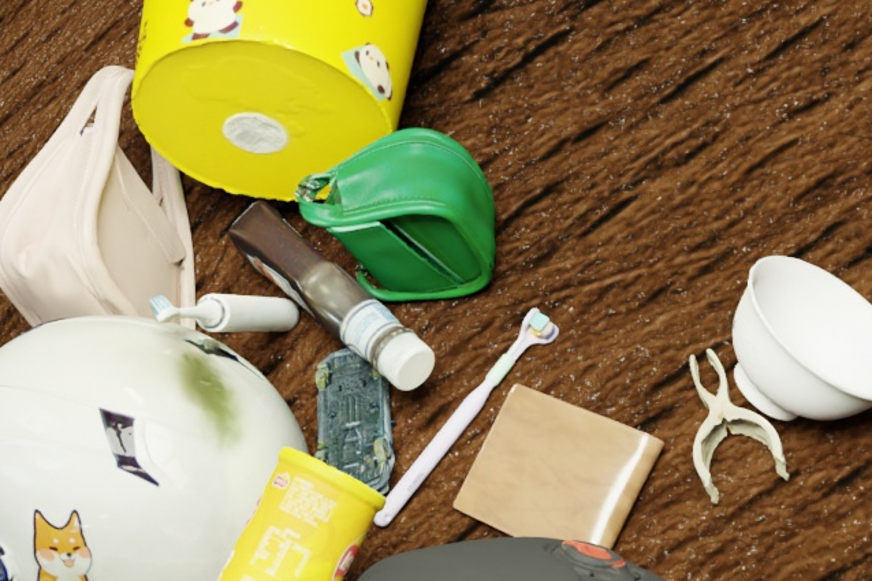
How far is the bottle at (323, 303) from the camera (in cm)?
91.0
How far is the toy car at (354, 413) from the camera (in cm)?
90.8
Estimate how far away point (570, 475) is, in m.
0.84
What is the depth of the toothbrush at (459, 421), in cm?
88.6
